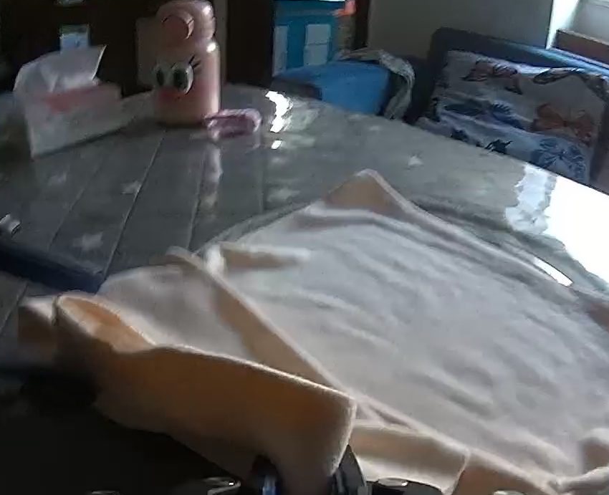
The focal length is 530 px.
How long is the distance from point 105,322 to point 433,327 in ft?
0.61

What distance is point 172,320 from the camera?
0.27 meters

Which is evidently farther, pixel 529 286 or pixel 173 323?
pixel 529 286

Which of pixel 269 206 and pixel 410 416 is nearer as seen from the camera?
pixel 410 416

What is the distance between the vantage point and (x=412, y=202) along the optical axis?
46.3 centimetres

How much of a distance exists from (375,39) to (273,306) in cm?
213.4

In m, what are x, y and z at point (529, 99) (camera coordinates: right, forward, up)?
(0.746, 1.642, 0.521)

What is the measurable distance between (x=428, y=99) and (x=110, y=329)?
1833 mm

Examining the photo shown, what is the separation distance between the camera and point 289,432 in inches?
4.96

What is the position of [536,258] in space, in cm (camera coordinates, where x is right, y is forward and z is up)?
(18.1, 38.8, -0.4)

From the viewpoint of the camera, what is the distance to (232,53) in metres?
2.75

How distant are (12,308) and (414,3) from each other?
213.7 cm

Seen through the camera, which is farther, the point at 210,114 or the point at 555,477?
the point at 210,114

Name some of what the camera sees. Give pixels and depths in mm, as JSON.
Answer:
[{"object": "tissue box", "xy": [66, 109], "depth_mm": 550}, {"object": "cream garment", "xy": [447, 321], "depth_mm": 309}]

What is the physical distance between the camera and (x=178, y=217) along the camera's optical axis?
41.2 centimetres

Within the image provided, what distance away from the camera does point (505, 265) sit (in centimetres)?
37.1

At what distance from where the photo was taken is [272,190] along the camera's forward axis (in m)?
0.46

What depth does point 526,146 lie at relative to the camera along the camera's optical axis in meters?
1.56
